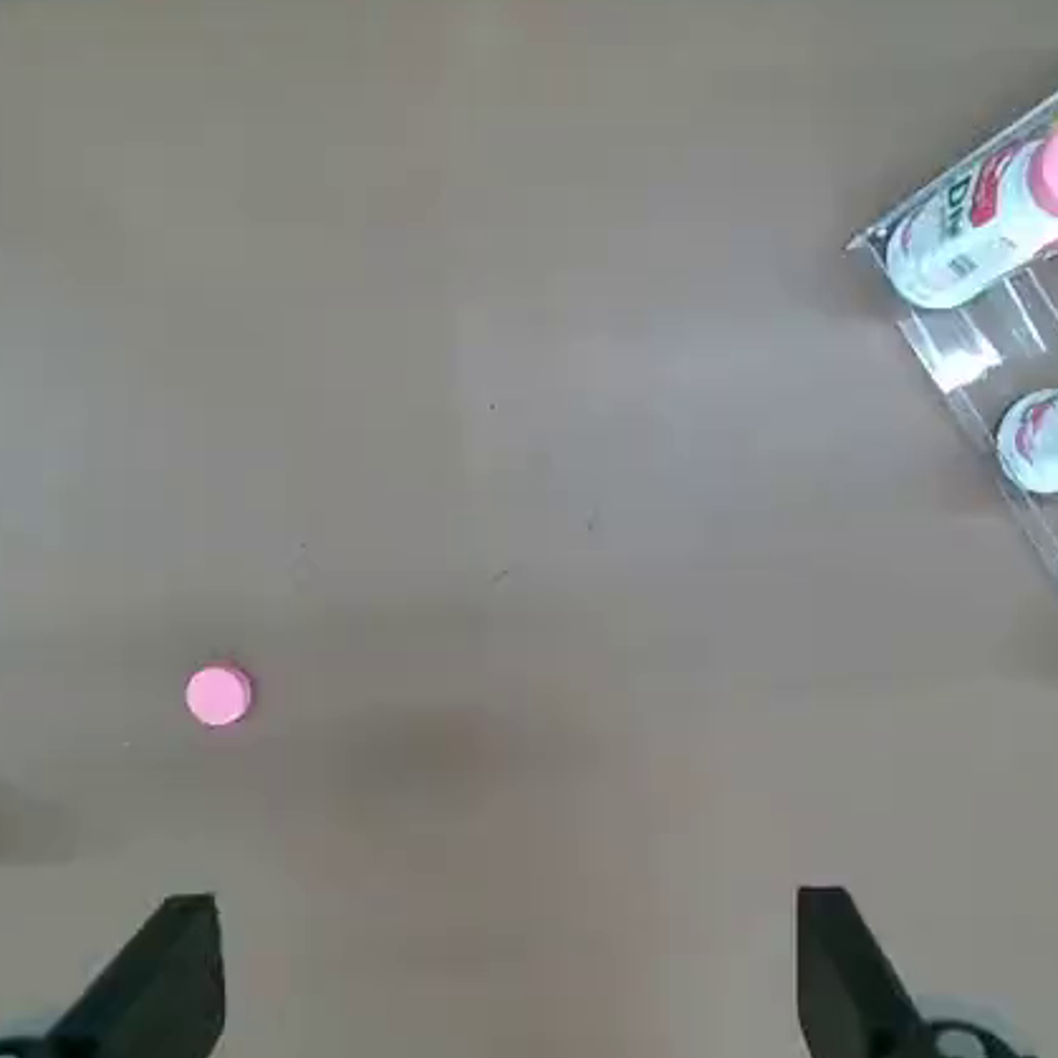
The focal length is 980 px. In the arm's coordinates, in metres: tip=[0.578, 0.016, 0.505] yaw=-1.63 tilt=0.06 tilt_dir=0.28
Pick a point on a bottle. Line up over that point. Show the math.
Bottle: at (1026, 195)
Going straight down, the gripper lands at: (577, 593)
Error right in the image ≈ 0.213 m
Error up in the image ≈ 0.202 m
Image right, in the arm's axes = (cos(yaw), sin(yaw)) = (cos(-1.63), sin(-1.63)) = (-0.059, -0.998)
Image up, in the arm's axes = (-sin(yaw), cos(yaw)) = (0.998, -0.059)
Move = error right × image right + error up × image up = 0.213 × (-0.059, -0.998) + 0.202 × (0.998, -0.059) = (0.189, -0.224) m
Goal = tip + move = (0.578, 0.016) + (0.189, -0.224) = (0.767, -0.208) m
Length of the move = √(0.189² + (-0.224)²) = 0.293 m
Lined up before moving (within 0.02 m)? 0.293 ≥ 0.02, so no
